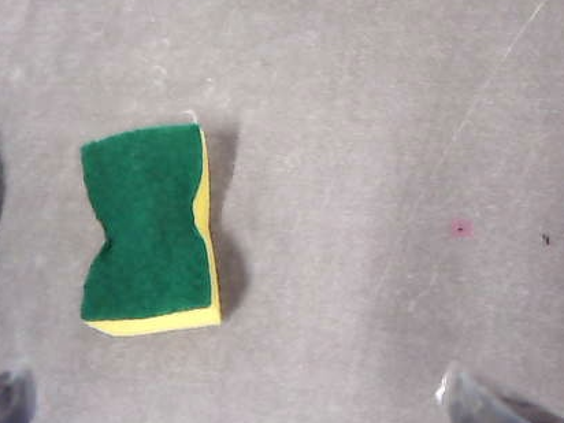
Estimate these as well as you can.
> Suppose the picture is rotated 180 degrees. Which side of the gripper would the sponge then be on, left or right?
right
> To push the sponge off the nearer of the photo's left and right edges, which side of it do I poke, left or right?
right
